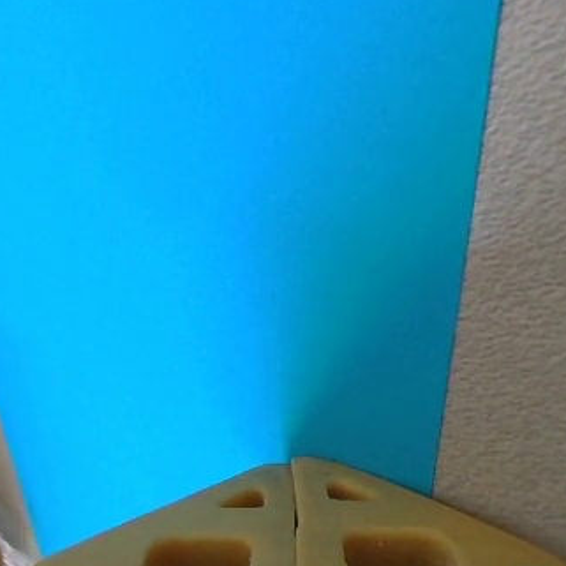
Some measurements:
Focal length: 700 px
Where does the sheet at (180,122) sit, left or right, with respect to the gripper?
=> left
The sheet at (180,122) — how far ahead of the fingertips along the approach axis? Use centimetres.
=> 0.6cm
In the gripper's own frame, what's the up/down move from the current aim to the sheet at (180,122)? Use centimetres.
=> 5.0cm up
